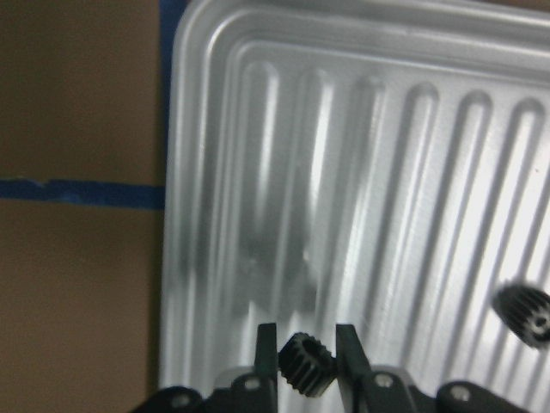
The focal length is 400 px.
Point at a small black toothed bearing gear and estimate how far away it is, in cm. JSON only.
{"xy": [522, 305], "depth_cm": 16.4}
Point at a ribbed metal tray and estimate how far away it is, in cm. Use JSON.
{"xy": [359, 150], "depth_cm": 15.4}
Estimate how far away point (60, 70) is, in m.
0.148
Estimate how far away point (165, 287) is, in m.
0.169
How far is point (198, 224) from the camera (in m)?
0.162
